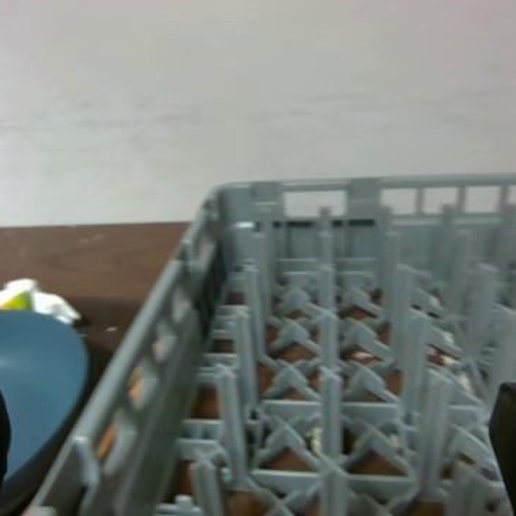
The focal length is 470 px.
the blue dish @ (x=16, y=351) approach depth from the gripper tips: 24 cm
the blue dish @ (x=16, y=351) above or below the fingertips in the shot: above
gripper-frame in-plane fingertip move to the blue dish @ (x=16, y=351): left: 20 cm and down: 16 cm
